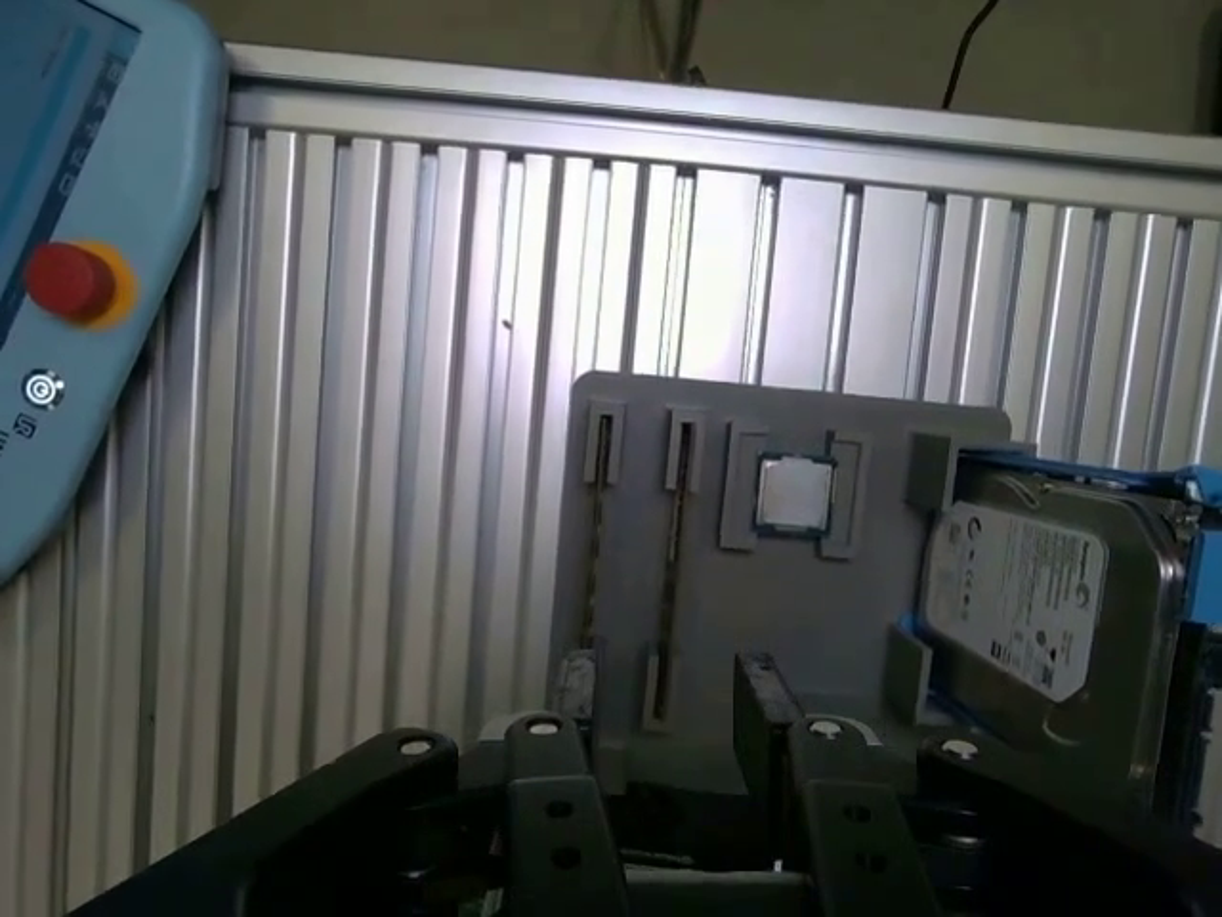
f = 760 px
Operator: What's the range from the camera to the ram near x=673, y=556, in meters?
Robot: 0.351 meters
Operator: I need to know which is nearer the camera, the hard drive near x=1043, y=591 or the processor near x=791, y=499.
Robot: The hard drive
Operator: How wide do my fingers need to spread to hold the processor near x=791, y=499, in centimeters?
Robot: 3.3 centimeters
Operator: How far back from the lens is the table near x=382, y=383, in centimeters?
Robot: 35.5 centimeters
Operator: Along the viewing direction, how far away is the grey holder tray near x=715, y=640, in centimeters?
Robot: 35.7 centimeters
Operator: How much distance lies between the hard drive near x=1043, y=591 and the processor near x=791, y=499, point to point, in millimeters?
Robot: 110 millimeters
